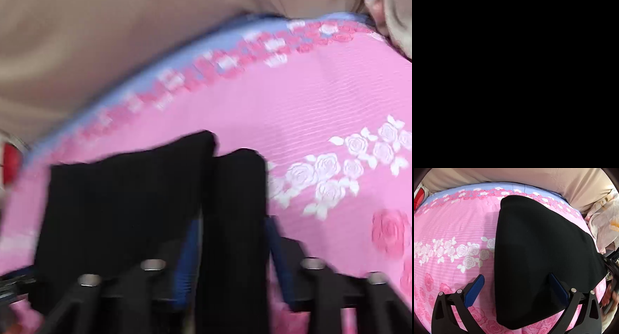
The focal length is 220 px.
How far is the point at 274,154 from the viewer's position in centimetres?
20.3

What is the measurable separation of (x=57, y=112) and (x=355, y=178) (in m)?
0.669

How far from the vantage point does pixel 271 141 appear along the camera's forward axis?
213mm

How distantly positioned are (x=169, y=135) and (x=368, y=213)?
9.91 inches

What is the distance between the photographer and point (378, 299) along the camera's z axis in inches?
1.91

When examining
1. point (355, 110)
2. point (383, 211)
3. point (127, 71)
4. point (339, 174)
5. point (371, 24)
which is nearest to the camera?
point (383, 211)

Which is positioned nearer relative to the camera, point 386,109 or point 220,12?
point 386,109

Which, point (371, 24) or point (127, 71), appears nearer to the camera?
point (371, 24)

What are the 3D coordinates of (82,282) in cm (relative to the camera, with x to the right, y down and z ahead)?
(-5.3, 4.7, 7.1)

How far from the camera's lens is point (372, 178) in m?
0.144

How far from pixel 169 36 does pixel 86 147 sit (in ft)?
0.936

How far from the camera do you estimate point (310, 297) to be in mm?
61

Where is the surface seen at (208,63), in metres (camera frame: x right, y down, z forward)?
(0.001, -0.184, 0.354)

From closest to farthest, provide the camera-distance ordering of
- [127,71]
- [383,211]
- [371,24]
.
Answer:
[383,211], [371,24], [127,71]

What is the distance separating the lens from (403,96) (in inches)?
6.39

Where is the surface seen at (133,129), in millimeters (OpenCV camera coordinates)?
(-125, -65, 354)

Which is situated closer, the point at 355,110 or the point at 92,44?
the point at 355,110

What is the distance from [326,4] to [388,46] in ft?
0.449

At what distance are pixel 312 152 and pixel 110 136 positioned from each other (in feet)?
1.146

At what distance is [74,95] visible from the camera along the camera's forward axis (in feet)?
1.455

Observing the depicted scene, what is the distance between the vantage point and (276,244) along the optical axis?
9.8cm

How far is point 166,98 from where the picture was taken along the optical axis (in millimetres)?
354

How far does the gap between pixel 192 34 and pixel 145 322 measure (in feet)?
1.470
